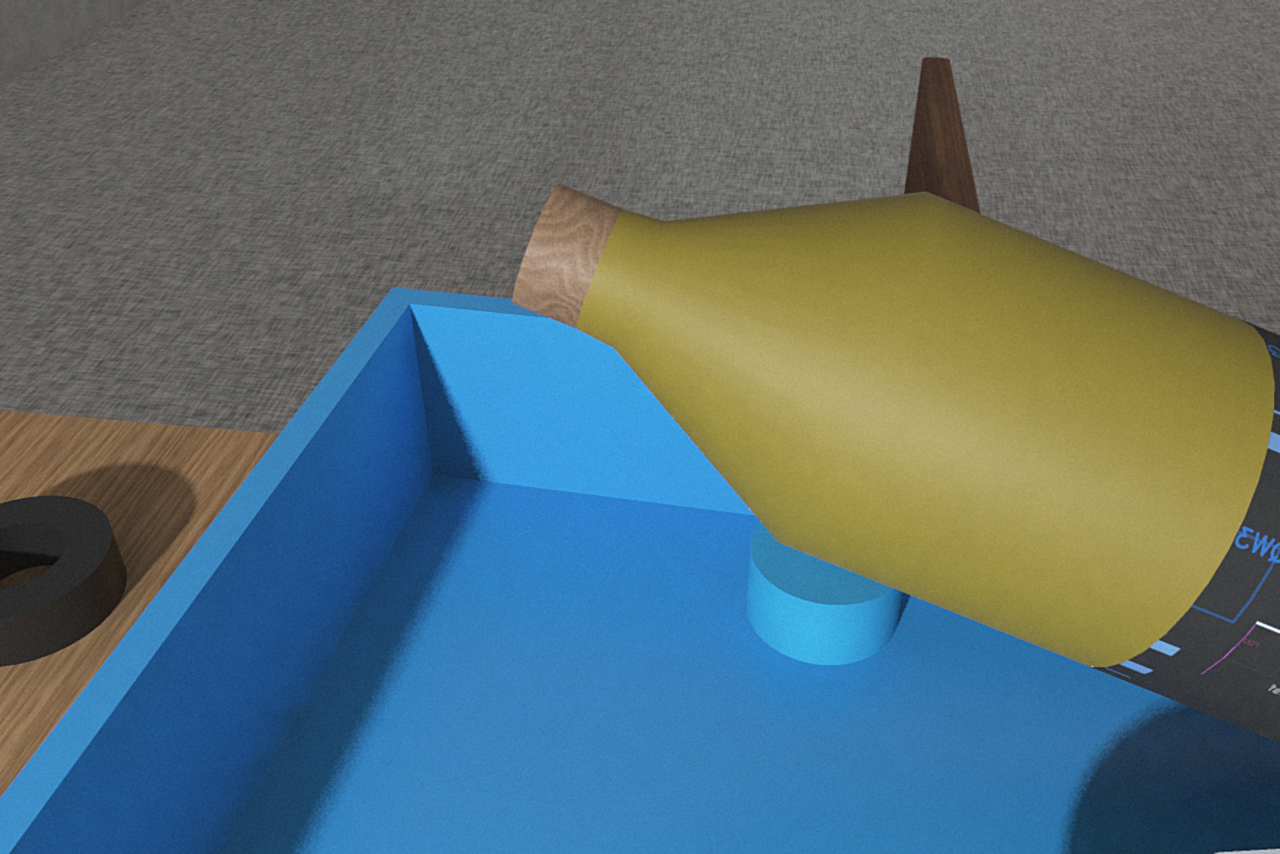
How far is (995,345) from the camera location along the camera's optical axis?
0.769ft

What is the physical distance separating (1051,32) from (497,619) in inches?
155.04

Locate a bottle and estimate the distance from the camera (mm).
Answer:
(963, 420), 233 mm

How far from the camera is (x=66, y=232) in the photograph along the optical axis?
2.681 metres

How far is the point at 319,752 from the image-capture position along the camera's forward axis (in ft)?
1.083

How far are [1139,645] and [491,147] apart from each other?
2.962 m

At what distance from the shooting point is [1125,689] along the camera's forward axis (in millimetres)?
347

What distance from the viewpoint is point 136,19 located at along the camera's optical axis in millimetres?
3981

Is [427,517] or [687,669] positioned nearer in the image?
[687,669]

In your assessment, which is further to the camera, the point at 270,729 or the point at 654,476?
the point at 654,476

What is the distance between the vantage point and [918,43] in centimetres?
372.7

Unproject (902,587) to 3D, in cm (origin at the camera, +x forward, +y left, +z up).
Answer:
(26.6, -6.0, -3.6)

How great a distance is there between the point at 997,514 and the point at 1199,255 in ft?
8.581

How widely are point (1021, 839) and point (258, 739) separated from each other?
20.4cm

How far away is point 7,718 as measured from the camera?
0.344m

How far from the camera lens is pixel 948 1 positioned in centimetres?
409.2

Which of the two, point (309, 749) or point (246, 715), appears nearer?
point (246, 715)

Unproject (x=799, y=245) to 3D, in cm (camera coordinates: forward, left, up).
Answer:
(25.0, -3.4, 3.9)
